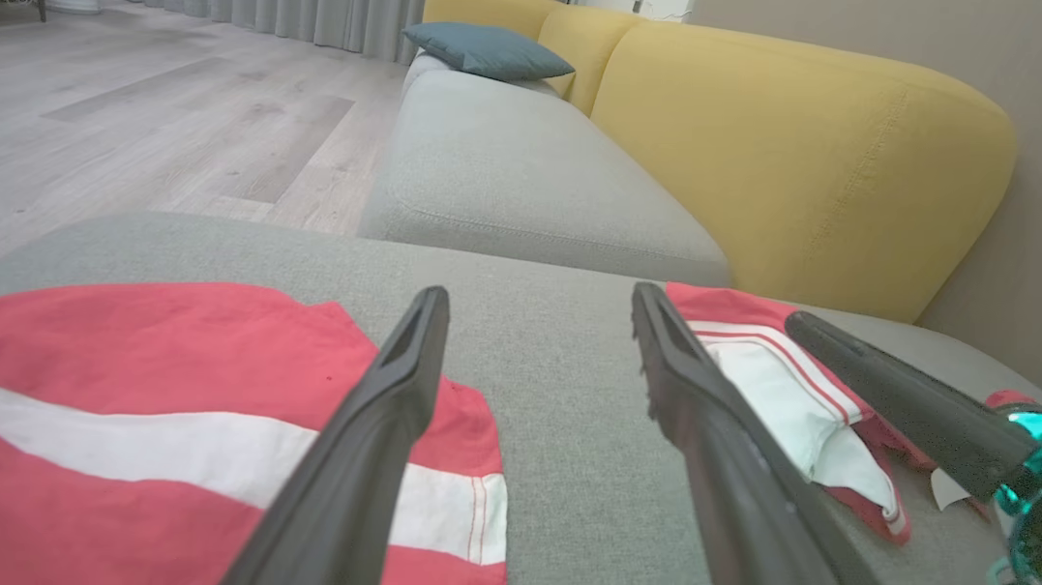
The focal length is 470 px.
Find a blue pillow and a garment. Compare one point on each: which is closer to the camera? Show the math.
Blue pillow: pixel (483, 50), depth ≈ 159.1 cm
Garment: pixel (126, 403), depth ≈ 20.3 cm
Depths: 20.3 < 159.1
Answer: garment
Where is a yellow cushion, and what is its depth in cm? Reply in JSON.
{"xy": [831, 154], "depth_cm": 65.7}
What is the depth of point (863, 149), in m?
0.63
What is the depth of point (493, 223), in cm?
62.6
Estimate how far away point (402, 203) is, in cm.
61.7
